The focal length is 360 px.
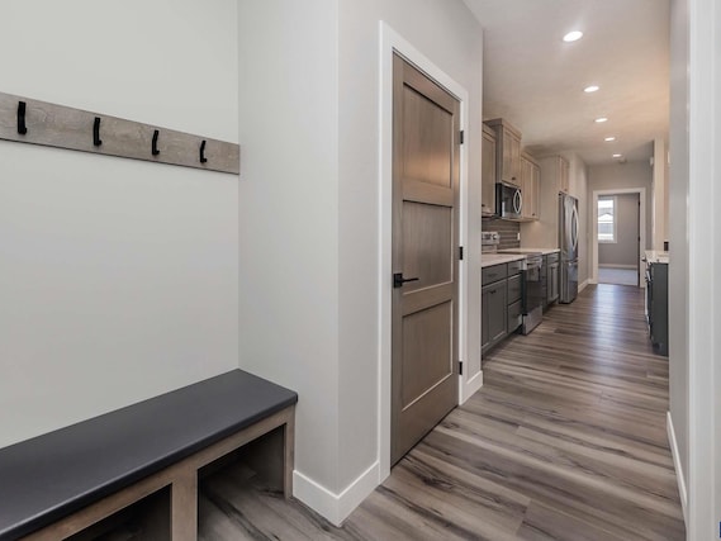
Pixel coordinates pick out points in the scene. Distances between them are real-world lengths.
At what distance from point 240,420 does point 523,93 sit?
4.07 metres

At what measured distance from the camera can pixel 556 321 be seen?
15.3 ft

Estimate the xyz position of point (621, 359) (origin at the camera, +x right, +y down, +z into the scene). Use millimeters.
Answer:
(2356, 798, 3213)

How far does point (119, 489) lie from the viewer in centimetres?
107

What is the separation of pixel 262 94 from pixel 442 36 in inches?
45.0

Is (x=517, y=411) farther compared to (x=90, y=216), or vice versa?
(x=517, y=411)

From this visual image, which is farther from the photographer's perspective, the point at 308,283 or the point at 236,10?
the point at 236,10

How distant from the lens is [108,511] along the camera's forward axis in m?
1.07

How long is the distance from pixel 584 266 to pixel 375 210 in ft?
25.3

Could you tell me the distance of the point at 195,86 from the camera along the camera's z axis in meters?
1.68

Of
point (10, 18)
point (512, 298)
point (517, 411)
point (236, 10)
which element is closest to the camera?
point (10, 18)

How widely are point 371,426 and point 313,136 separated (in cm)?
126

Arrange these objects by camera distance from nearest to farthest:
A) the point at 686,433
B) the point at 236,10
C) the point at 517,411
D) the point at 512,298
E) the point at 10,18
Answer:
1. the point at 10,18
2. the point at 686,433
3. the point at 236,10
4. the point at 517,411
5. the point at 512,298

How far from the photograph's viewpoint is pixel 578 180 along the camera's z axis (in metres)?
7.10

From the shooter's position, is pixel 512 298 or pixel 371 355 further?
pixel 512 298

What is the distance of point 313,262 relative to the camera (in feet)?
4.87

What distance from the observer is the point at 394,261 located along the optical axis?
1.72 meters

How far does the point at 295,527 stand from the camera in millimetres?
1415

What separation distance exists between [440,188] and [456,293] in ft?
2.21

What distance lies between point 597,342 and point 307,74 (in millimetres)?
3808

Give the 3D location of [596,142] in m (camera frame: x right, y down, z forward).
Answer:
(3.87, -2.10, 5.86)

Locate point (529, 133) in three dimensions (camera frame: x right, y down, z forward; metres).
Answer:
(2.50, -2.03, 5.31)

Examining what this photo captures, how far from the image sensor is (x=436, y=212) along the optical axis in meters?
2.07
